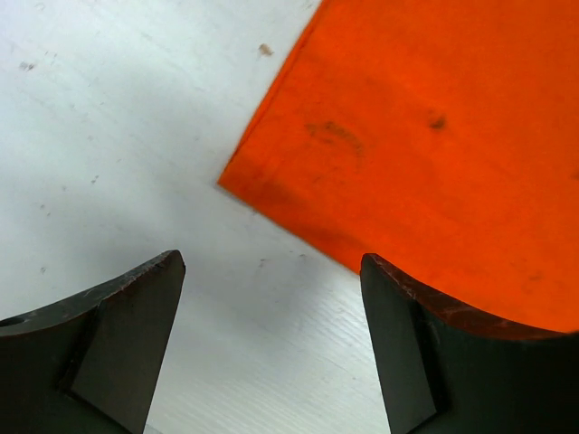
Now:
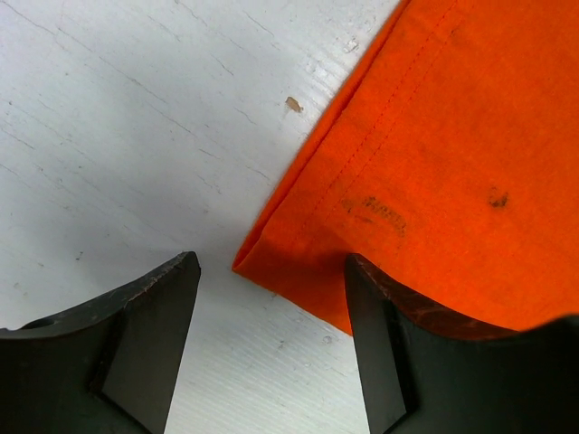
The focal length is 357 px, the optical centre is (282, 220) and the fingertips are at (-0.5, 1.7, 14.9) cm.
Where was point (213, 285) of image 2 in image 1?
[202, 203]
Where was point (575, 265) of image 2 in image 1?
[514, 181]
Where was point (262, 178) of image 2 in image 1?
[242, 109]
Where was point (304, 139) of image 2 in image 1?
[274, 76]
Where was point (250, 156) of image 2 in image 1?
[232, 92]
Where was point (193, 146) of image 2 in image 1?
[187, 85]
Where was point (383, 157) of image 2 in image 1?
[336, 87]
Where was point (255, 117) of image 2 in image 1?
[236, 60]
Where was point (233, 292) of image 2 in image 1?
[219, 210]
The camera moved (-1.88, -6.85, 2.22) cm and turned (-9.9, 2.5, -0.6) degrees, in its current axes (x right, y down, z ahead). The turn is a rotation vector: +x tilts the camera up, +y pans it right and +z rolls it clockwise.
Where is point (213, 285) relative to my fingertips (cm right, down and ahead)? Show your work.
Same point in image 1: (202, 203)
Lens distortion: small
Without the rotation = (202, 203) rotated by (9.9, -2.5, 0.6) degrees = (184, 139)
Shift in y = 139 - 285 = -146 px
Pixels from centre = 139 - 220 = -81 px
Depth = (focal length * move down - pixels from centre * move ahead) / shift = (357 * (-6.85) - (-81) * 2.22) / (-146) = (-2445.45 - (-179.82)) / (-146) = -2265.63 / (-146) = 15.5 cm
Right of the camera = (x - centre x) * depth / focal length = (213 - 282) * 15.5 / 357 = -3.0 cm
Down from the camera = (y - centre y) * depth / focal length = (285 - 220) * 15.5 / 357 = 2.8 cm
Offset = (right, down, depth) - fingertips = (-3.0, 2.8, 15.5) - (-0.5, 1.7, 14.9) = (-2.5, 1.1, 0.6) cm
Between the fingers? maybe
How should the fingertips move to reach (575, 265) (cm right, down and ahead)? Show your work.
Same point in image 1: (514, 181)
Lens distortion: small
Without the rotation = (514, 181) rotated by (9.9, -2.5, 0.6) degrees = (500, 121)
Shift in y = 121 - 265 = -144 px
Pixels from centre = 121 - 220 = -99 px
Depth = (focal length * move down - pixels from centre * move ahead) / shift = (357 * (-6.85) - (-99) * 2.22) / (-144) = (-2445.45 - (-219.78)) / (-144) = -2225.67 / (-144) = 15.5 cm
Right of the camera ≈ 12.9 cm
Down from the camera ≈ 2.0 cm
Offset = (right, down, depth) - fingertips = (12.9, 2.0, 15.5) - (-0.5, 1.7, 14.9) = (13.4, 0.3, 0.6) cm
Between the fingers? no
